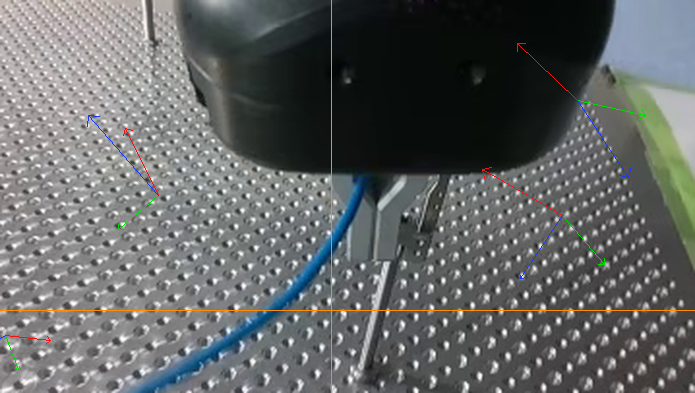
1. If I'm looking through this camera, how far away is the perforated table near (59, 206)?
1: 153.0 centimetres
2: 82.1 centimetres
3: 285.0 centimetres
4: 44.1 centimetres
4
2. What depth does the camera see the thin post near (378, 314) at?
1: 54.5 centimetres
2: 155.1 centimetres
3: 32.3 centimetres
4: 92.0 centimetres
3
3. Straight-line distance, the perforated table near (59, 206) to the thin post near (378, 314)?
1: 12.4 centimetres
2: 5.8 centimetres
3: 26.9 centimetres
3
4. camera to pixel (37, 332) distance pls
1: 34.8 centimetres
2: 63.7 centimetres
1
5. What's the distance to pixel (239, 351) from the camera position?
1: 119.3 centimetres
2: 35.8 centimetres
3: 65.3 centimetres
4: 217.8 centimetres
2
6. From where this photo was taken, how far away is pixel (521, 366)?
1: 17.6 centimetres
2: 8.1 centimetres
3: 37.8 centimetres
3
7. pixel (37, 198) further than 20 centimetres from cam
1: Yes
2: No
1
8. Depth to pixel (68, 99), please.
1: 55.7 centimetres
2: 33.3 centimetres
1
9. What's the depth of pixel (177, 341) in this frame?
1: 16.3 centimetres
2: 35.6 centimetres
2
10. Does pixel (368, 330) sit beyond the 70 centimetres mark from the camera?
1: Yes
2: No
2
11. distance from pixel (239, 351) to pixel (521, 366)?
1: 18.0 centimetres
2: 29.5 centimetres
1
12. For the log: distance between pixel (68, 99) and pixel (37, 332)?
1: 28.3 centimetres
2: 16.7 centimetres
1
